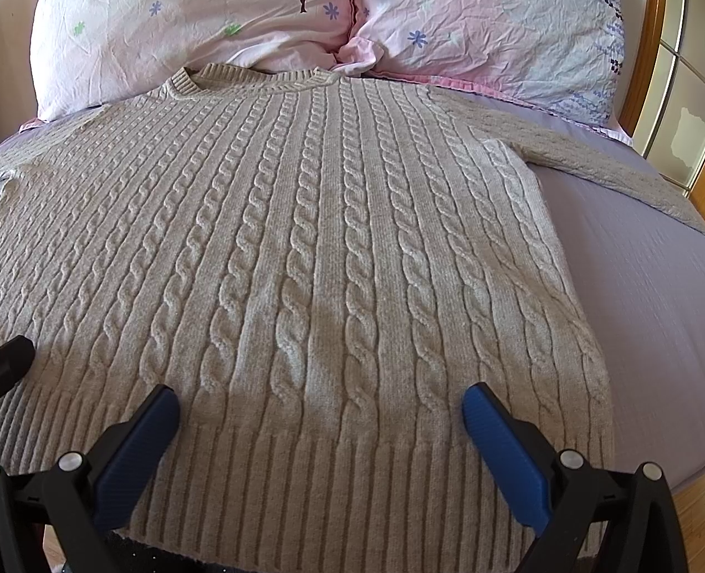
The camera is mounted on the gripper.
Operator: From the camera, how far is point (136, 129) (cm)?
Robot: The camera is 26.9 cm from point (136, 129).
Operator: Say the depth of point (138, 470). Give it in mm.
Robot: The depth is 67 mm.
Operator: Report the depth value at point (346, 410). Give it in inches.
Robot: Approximately 4.2 in.
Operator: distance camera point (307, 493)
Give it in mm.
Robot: That's 89 mm.
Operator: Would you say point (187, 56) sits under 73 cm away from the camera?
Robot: yes
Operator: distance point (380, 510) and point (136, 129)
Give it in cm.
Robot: My estimate is 37.0 cm.
